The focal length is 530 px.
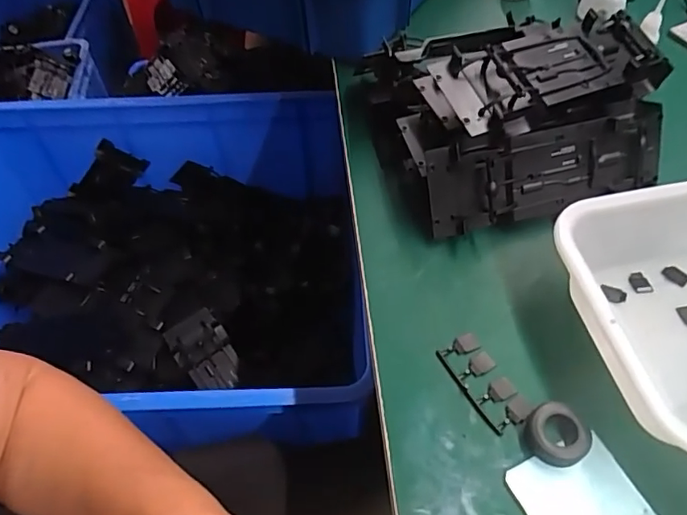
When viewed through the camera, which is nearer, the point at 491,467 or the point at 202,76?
the point at 491,467

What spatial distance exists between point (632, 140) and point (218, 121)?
60.2 centimetres

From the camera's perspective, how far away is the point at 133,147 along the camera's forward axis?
0.855 meters

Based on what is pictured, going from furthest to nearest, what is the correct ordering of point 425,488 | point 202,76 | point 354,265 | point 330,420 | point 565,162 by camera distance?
point 202,76 → point 354,265 → point 330,420 → point 565,162 → point 425,488

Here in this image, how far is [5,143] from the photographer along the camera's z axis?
818mm

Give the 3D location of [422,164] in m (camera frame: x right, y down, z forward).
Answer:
(0.065, -0.076, 0.434)

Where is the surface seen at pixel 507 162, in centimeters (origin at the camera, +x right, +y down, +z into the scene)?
(12.5, -7.2, 40.5)

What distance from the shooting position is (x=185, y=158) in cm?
86.7

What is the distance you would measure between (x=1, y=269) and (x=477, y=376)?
0.756m

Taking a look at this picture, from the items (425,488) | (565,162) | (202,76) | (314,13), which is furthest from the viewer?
(202,76)

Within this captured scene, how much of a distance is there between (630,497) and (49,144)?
893 millimetres

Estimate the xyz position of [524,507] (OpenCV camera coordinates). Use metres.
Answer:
(0.109, 0.150, 0.318)

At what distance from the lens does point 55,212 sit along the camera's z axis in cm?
84.4

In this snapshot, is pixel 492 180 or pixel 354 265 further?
pixel 354 265

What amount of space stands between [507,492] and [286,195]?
0.658m

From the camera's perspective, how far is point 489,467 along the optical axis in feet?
1.091

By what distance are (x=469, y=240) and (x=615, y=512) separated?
0.215 metres

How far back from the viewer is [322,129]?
2.731ft

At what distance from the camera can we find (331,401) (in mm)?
520

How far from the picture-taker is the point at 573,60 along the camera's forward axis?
0.423 meters

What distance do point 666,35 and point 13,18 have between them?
2.124m

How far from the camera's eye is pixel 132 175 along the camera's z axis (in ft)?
2.874

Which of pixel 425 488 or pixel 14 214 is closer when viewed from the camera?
pixel 425 488
